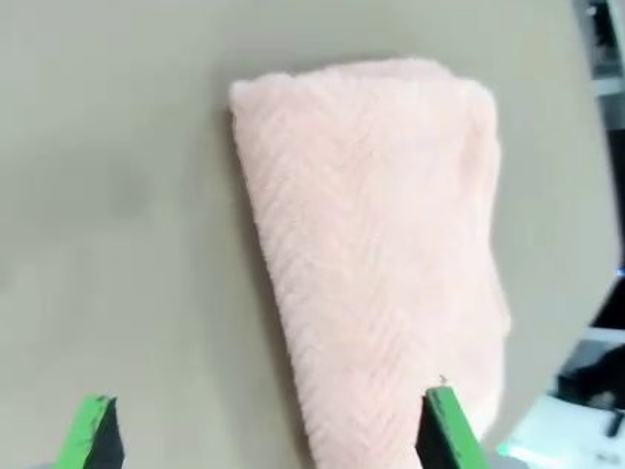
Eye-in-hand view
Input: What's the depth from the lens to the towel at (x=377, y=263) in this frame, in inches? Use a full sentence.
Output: The z-distance from the camera to the towel at (x=377, y=263) is 11.3 inches.
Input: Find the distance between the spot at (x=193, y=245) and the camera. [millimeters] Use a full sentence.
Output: Relative to the camera, the spot at (x=193, y=245) sits at a depth of 275 millimeters.
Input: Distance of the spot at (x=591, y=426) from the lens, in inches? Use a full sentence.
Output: From the lens, the spot at (x=591, y=426) is about 27.5 inches away.
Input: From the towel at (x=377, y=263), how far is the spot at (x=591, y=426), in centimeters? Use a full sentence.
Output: distance from the towel at (x=377, y=263) to the spot at (x=591, y=426) is roughly 62.6 centimeters
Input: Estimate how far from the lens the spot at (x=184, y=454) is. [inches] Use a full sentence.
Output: From the viewpoint of this photo, the spot at (x=184, y=454) is 10.4 inches away.
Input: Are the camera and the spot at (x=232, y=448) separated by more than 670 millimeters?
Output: no
